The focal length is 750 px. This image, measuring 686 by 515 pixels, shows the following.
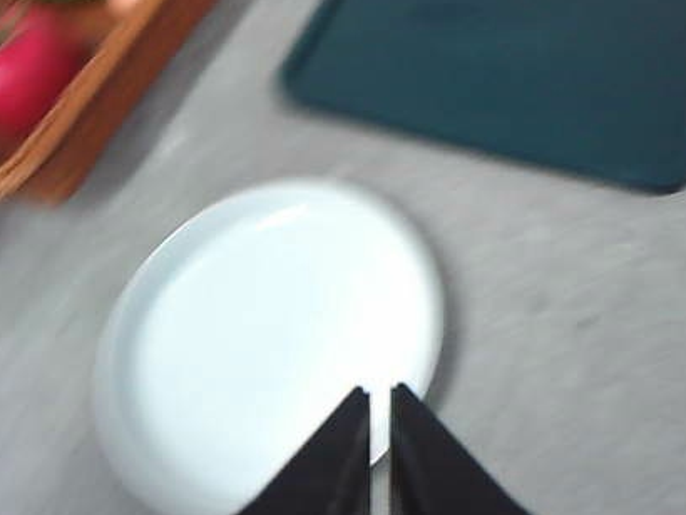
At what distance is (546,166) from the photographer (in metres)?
0.40

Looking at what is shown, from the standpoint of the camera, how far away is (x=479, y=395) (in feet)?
1.19

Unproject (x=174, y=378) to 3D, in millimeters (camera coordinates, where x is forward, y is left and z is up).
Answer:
(416, 91, -66)

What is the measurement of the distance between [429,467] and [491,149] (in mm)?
340

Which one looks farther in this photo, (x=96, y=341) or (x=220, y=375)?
(x=96, y=341)

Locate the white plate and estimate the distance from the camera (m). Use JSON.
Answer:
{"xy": [266, 340], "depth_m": 0.410}

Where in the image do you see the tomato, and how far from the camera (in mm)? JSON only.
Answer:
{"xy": [9, 69], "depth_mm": 494}

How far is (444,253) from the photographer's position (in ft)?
1.32

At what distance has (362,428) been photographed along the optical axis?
0.11 m

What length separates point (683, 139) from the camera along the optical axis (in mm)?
381

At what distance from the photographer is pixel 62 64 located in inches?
20.16

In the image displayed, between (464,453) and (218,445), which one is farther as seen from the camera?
(218,445)

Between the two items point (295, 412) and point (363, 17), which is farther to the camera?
point (363, 17)

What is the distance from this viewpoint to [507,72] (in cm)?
43.7

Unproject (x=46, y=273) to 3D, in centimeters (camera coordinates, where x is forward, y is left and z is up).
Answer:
(48.8, 18.7, -1.0)

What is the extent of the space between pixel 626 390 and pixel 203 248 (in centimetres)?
24.6

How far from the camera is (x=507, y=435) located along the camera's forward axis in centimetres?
35.0

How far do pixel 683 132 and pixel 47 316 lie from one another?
0.38 metres
